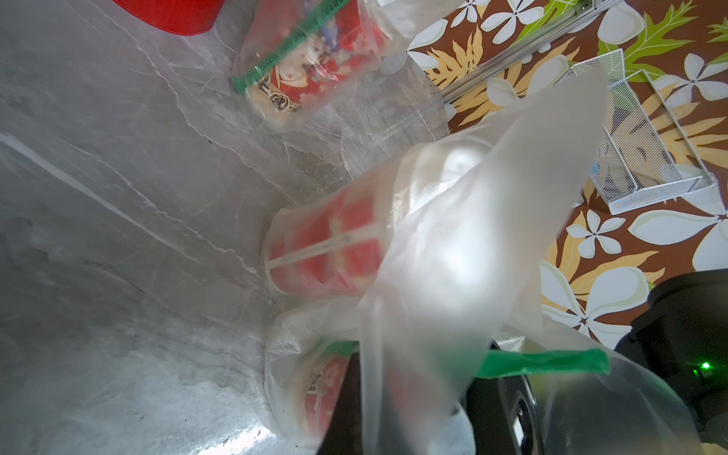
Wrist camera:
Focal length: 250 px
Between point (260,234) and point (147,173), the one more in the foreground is point (147,173).
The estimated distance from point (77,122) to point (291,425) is 26.0cm.
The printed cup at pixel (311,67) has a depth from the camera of 21.9cm.
